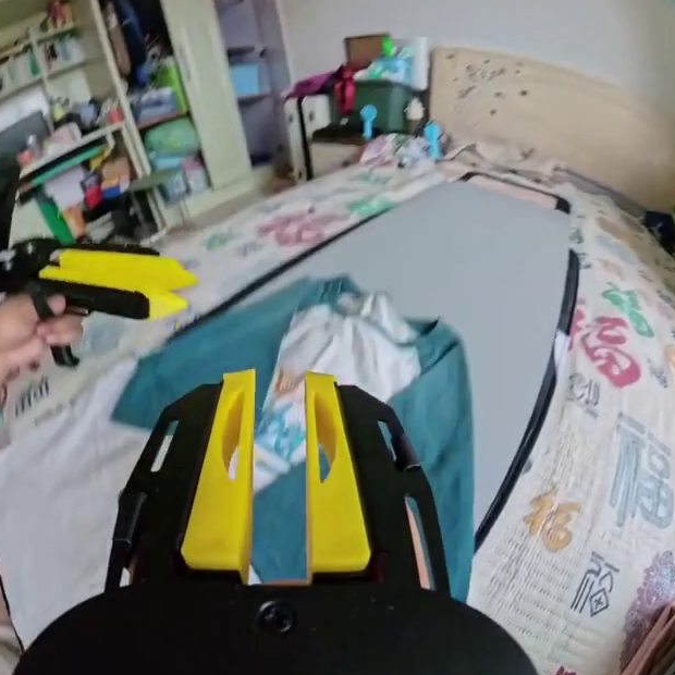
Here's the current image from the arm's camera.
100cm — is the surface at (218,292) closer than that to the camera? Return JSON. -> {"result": true}
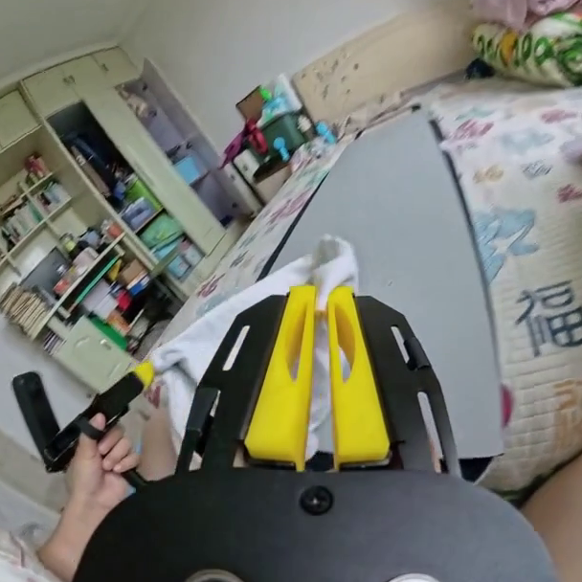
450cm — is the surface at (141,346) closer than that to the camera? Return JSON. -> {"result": true}
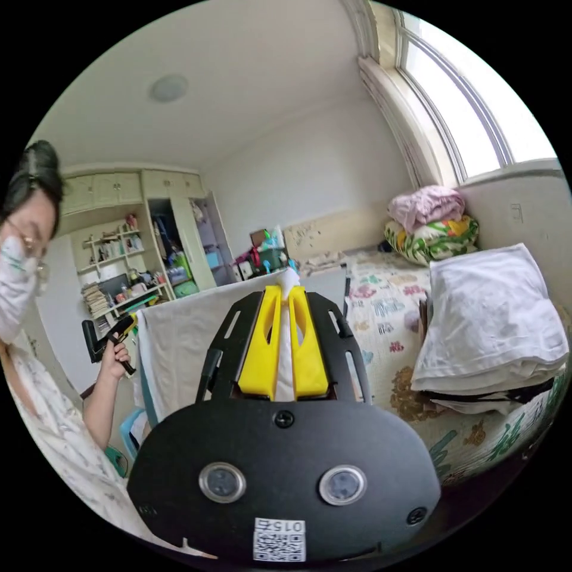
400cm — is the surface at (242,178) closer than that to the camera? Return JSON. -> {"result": true}
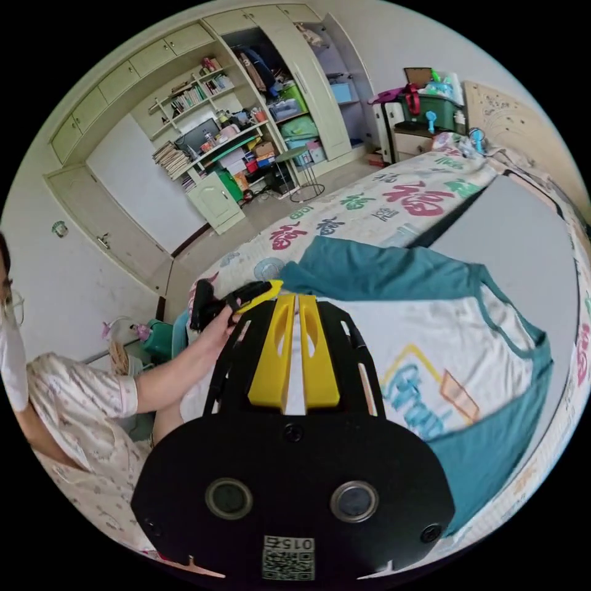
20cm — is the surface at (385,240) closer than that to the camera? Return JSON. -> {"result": false}
